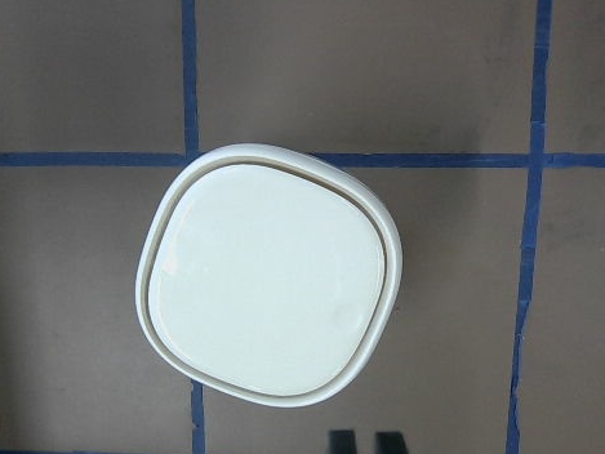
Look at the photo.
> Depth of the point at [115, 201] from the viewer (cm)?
Estimated at 44.3cm.
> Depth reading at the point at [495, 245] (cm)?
42.7cm or so.
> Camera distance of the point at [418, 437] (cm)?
45.4cm.
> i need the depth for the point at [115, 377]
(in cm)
The point at [115, 377] sits about 46.6cm away.
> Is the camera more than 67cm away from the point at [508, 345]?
no
